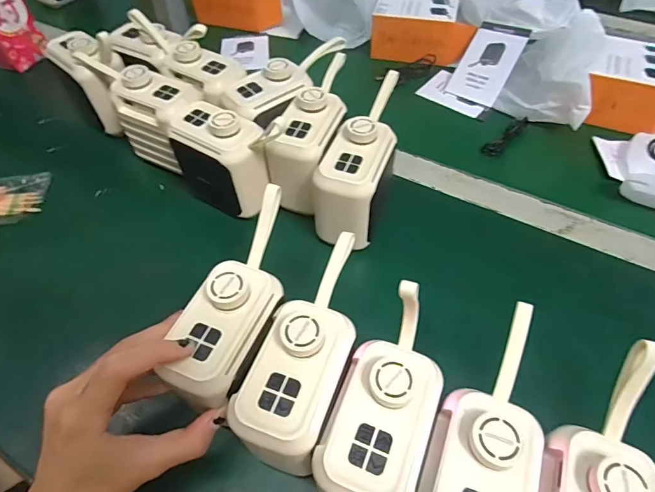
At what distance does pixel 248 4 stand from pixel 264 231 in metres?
0.506

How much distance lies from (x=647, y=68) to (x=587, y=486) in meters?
0.477

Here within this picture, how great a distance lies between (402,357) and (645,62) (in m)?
0.489

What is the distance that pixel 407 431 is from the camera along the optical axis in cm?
21.8

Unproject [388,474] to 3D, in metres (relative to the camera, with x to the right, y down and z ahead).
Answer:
(0.030, 0.114, 0.207)

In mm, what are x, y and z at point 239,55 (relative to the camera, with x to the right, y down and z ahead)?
(-131, -284, 634)

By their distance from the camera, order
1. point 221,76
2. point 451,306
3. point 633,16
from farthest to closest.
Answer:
point 633,16
point 221,76
point 451,306

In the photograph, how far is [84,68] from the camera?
453mm

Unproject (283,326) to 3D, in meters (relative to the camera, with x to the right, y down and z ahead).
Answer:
(-0.025, 0.047, 0.245)

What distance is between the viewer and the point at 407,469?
0.208 meters

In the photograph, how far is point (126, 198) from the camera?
474mm

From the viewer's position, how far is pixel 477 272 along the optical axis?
1.300 ft

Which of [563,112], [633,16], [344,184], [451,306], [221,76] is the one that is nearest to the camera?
[344,184]

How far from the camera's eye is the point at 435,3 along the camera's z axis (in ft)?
1.878

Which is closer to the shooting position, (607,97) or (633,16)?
(607,97)

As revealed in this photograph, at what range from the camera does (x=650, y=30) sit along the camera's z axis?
639mm

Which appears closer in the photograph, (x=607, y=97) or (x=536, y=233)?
(x=536, y=233)

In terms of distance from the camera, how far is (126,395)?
0.284 metres

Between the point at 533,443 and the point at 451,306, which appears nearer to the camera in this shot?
the point at 533,443

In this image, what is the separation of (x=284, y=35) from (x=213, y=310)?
54.5 cm

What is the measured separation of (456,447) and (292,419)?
8.6 cm

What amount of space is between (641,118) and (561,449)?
1.442 ft

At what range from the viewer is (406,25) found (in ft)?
1.894
